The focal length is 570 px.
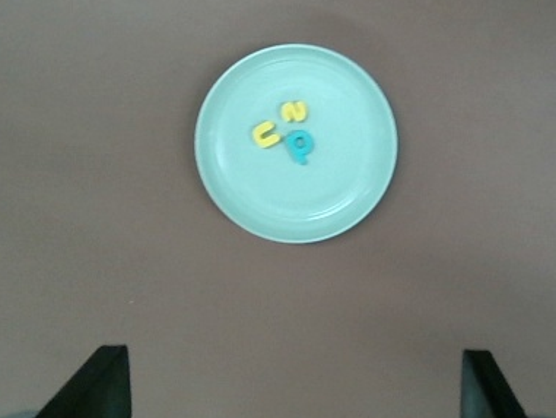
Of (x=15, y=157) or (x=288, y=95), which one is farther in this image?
(x=15, y=157)

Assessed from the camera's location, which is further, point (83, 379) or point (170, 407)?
point (170, 407)

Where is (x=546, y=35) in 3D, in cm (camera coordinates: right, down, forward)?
(27.4, -17.6, 53.7)

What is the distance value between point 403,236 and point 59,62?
39.8 cm

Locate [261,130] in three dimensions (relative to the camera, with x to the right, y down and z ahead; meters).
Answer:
(-0.015, -0.080, 0.577)

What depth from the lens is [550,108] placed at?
55.3 centimetres

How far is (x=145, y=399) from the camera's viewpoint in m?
0.666

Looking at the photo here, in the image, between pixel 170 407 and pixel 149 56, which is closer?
pixel 149 56

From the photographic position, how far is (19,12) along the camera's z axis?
0.579 metres

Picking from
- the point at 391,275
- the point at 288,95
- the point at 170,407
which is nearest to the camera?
the point at 288,95

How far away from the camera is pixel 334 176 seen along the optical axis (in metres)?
0.583

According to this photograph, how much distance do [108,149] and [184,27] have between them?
0.150m

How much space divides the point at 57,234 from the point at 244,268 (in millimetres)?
201

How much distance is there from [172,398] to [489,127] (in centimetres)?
45.4

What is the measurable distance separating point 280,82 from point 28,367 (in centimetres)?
42.0

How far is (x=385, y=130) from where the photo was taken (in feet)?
1.814

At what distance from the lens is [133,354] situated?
2.146 ft

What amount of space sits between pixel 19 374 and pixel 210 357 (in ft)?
0.699

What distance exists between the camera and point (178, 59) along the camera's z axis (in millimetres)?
576

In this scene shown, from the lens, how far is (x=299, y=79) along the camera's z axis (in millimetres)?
563

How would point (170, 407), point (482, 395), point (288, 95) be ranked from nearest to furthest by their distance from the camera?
point (482, 395) → point (288, 95) → point (170, 407)

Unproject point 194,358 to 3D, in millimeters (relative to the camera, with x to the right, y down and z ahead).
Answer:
(-89, 162, 649)

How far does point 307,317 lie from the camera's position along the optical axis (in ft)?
2.056
